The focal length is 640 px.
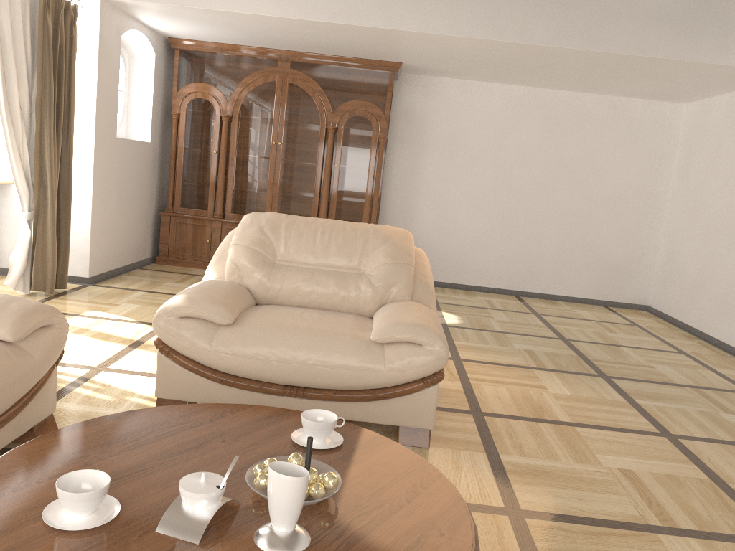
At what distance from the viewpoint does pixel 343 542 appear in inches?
52.6

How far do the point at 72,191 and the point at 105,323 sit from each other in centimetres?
157

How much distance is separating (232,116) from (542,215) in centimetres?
352

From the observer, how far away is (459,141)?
23.0ft

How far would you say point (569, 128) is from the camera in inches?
274

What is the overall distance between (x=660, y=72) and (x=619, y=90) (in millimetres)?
1057

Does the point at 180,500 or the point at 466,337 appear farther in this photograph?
the point at 466,337

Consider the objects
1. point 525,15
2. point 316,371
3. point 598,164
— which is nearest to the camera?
point 316,371

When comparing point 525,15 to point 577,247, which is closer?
point 525,15

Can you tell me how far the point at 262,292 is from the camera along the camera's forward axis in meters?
3.23

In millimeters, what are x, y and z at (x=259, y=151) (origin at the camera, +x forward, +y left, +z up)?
(6555, 1112, 1275)

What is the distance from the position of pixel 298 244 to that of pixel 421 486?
1902mm

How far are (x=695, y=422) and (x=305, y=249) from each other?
2.38 meters

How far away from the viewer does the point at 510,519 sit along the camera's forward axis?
2.28 m

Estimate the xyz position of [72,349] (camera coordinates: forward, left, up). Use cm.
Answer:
(362, 168, -42)

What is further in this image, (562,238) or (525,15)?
(562,238)

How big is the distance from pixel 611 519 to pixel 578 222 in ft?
17.0

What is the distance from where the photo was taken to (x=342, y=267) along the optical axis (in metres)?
3.30

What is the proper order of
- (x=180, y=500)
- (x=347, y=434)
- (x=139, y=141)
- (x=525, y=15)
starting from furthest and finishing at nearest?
(x=139, y=141) > (x=525, y=15) > (x=347, y=434) > (x=180, y=500)

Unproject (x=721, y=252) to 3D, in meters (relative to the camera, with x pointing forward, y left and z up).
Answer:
(5.81, -3.23, 0.21)

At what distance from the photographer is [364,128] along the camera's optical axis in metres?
6.49

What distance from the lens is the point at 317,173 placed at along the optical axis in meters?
6.56

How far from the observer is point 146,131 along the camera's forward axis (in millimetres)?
6337
